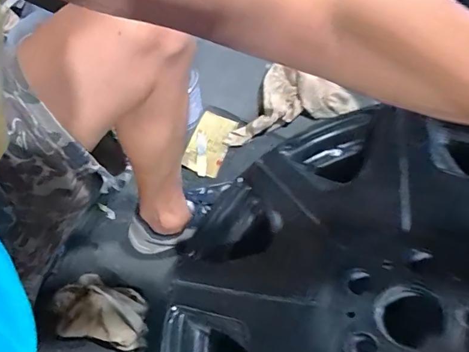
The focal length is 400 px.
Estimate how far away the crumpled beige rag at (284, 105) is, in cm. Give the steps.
Endpoints: (224, 143), (359, 101)
Physical size ~ 30.9 cm
Size in pixels = sqrt((359 - 224)**2 + (143 - 101)**2) = 141 px
Depth = focal length * physical size / size in pixels = 400 * 30.9 / 141 = 87.7 cm
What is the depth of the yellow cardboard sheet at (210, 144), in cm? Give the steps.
Endpoints: (223, 116), (197, 175)
Physical size ~ 13.7 cm
Size in pixels = sqrt((223 - 197)**2 + (175 - 116)**2) = 64 px
Depth = focal length * physical size / size in pixels = 400 * 13.7 / 64 = 85.6 cm
